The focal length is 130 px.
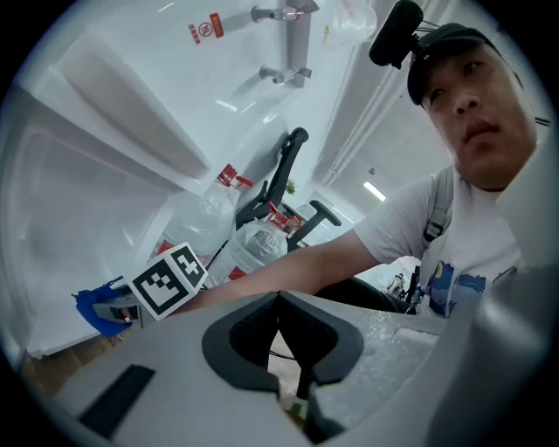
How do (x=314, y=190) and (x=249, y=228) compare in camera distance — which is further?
(x=314, y=190)

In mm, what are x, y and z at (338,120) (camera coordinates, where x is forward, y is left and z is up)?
(1901, -1077, 1872)

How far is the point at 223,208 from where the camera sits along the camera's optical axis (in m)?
0.36

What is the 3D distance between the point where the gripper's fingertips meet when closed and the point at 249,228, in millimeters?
406

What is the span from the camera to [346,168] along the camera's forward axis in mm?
2976

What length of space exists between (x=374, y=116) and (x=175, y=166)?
2562 mm

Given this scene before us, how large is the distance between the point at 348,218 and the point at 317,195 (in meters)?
1.23

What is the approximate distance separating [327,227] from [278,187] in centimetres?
337.1

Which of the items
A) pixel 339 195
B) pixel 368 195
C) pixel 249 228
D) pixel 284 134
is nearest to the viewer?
pixel 249 228

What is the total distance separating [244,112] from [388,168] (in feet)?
12.28

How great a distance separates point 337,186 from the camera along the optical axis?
3.69m

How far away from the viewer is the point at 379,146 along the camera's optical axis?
226.0cm

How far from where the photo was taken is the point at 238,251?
475 mm

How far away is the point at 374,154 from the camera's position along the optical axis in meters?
2.40

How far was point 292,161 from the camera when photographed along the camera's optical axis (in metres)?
0.74

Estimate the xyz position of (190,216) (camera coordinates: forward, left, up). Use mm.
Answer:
(294, 220, 18)

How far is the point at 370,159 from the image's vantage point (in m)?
2.50

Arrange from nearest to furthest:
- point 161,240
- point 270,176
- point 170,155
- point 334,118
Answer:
point 170,155
point 161,240
point 270,176
point 334,118

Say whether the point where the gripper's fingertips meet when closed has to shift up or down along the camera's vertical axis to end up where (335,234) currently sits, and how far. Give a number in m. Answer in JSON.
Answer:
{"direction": "down", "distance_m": 0.282}

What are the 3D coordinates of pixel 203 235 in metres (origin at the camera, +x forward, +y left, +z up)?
(0.335, 0.210, -0.034)

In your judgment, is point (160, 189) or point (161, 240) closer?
point (160, 189)

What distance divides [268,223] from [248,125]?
0.38 metres

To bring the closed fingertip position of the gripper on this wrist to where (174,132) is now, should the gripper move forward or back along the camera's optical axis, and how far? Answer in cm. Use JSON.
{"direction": "back", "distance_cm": 2.0}

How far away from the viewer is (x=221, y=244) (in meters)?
0.42

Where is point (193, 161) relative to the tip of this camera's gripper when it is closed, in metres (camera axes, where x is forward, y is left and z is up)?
(0.033, 0.118, 0.133)

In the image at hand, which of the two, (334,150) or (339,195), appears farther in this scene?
(339,195)

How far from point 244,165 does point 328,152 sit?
269.5 centimetres
